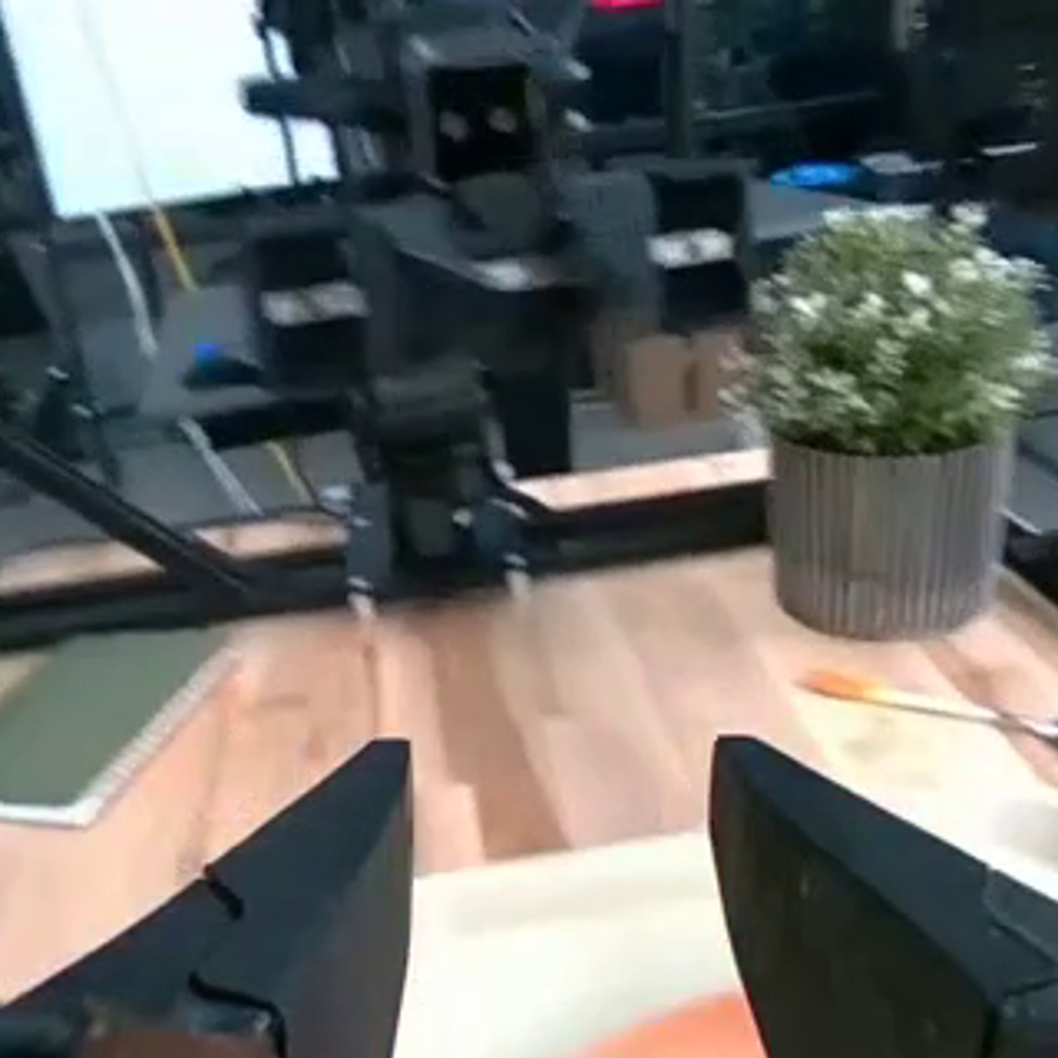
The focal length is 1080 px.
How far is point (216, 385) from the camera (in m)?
1.199
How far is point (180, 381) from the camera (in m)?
1.210
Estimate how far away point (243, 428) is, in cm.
116.5
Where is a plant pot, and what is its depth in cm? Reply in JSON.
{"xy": [884, 524], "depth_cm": 63.2}
